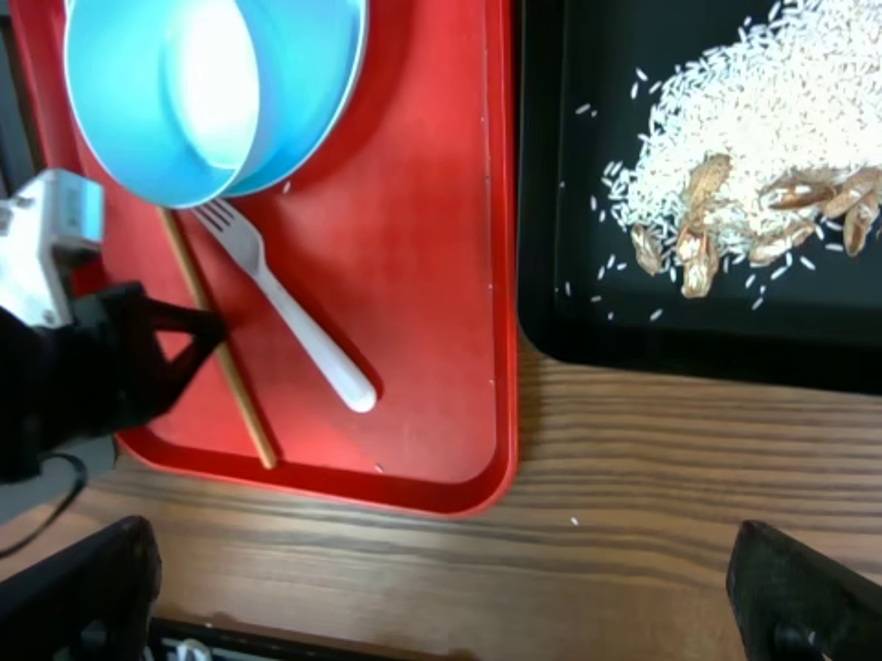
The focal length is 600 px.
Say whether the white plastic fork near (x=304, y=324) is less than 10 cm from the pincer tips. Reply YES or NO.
NO
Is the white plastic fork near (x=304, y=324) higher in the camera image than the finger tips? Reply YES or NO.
YES
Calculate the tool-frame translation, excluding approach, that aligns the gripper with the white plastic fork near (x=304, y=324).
8.3 cm left / 7.1 cm down
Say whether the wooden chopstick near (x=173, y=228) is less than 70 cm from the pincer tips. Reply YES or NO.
YES
